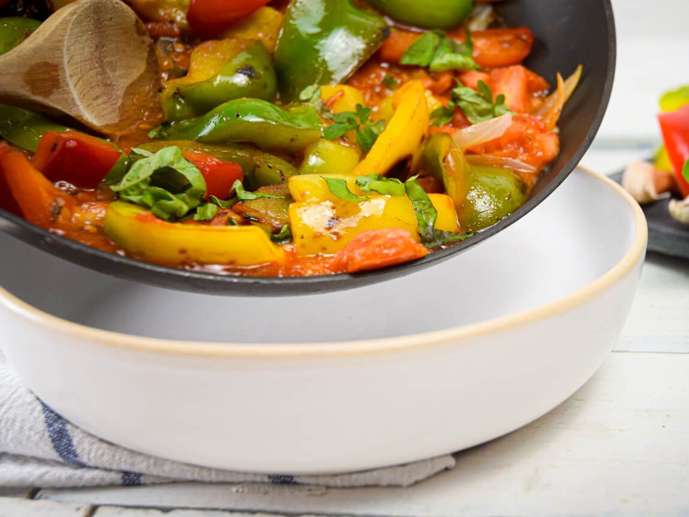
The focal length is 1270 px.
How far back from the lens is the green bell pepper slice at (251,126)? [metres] Close to 0.504 metres.
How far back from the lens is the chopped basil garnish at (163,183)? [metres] Close to 0.471 metres.
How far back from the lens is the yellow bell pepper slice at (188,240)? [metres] Close to 0.449 metres.
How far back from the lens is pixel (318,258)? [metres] Close to 0.468 metres.
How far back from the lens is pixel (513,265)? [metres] Close to 0.555 metres.
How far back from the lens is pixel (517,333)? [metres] Close to 0.433 metres.
